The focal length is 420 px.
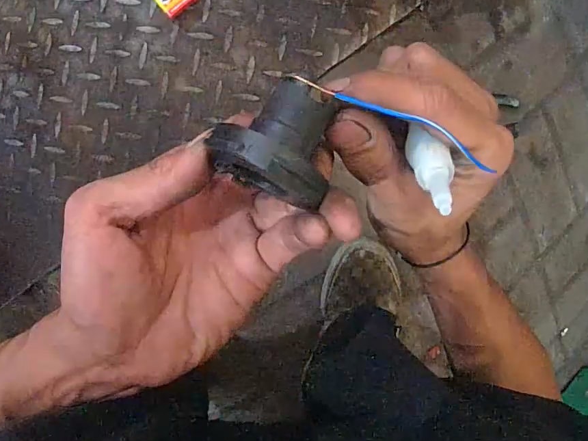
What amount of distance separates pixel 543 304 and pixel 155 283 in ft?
2.222

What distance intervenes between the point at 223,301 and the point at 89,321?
59 mm

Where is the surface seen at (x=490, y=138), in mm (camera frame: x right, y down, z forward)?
(88, -33, 171)

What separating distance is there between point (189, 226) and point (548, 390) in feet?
1.117

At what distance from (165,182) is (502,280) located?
0.581 meters

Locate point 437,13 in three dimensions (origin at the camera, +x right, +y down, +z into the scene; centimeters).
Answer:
(18.5, -24.7, 45.8)

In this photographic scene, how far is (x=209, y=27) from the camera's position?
0.424m

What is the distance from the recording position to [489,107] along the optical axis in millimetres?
188

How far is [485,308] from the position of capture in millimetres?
266

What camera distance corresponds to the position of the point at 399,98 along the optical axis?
15.6 cm

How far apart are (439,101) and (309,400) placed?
1.565 ft

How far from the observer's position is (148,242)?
178 mm

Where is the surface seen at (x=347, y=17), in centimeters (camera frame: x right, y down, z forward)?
(6.5, -22.9, 44.2)

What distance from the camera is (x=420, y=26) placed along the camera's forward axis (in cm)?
45.9

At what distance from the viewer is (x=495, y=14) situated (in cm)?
46.8

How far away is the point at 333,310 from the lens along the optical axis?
20.06 inches

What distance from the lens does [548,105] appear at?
1.691 ft
